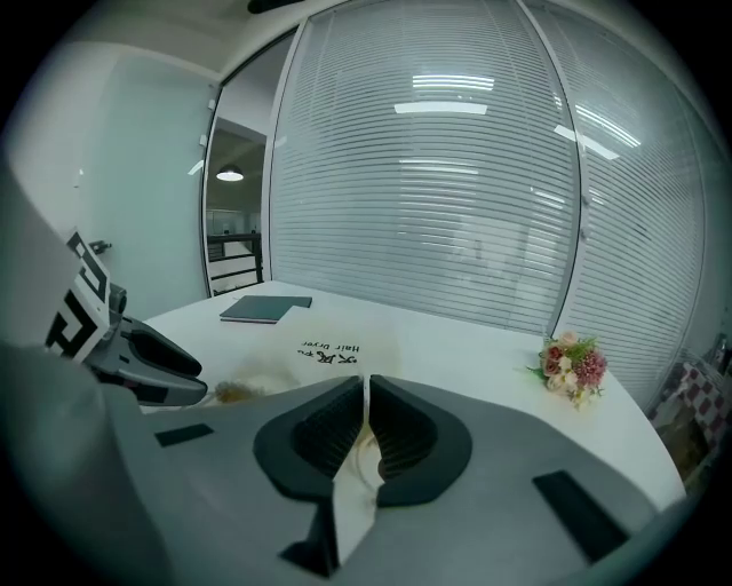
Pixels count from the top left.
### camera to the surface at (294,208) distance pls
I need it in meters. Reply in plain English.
From where the picture was taken, the surface at (294,208) is about 0.596 m away.

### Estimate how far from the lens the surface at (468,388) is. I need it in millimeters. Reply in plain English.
The camera is separated from the surface at (468,388) by 227 mm.

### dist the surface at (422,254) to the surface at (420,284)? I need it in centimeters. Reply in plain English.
The distance from the surface at (422,254) to the surface at (420,284) is 8.9 cm.

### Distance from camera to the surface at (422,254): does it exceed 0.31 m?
Yep

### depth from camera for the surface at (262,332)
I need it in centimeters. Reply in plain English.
Looking through the camera, the surface at (262,332) is about 32.7 cm away.

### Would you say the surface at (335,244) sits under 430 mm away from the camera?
Nope

